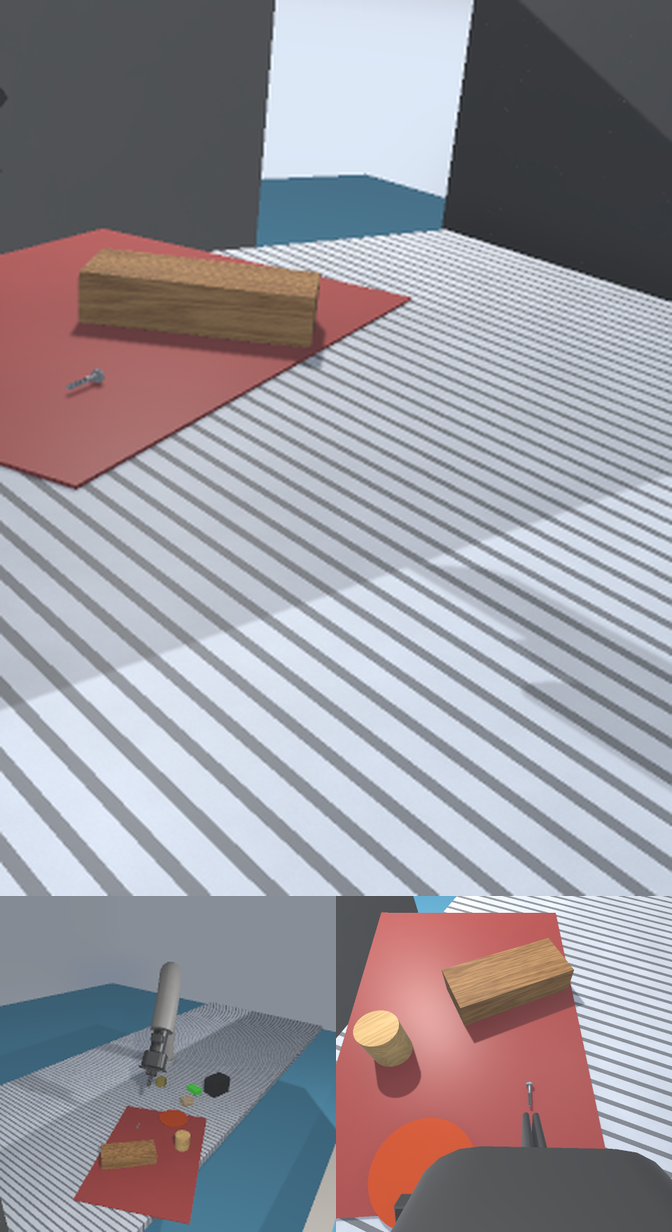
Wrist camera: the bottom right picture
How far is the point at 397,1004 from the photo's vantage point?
306 mm

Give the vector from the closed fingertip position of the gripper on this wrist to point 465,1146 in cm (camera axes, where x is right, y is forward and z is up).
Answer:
(-4.8, 9.6, -4.0)

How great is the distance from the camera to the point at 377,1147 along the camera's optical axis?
0.231 m

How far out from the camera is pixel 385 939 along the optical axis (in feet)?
1.176

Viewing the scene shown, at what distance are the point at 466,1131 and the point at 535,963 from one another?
0.203 m

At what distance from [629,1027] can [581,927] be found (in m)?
0.188

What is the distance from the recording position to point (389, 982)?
32.2cm

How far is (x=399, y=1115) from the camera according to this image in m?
0.245

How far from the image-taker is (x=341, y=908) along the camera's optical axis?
0.547m

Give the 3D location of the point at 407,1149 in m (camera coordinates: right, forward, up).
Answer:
(-0.085, 0.227, -0.075)

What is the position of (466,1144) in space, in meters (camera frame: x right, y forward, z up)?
(-0.033, 0.228, -0.072)

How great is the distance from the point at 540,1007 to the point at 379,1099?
0.202m

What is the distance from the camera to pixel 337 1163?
0.740ft

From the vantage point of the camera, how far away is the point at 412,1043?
28.1cm

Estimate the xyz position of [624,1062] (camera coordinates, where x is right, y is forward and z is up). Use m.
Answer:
(0.133, 0.273, 0.001)

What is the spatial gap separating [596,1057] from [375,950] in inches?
12.64

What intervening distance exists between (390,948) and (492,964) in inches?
6.22

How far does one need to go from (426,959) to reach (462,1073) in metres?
0.178

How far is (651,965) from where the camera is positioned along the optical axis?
34.2cm
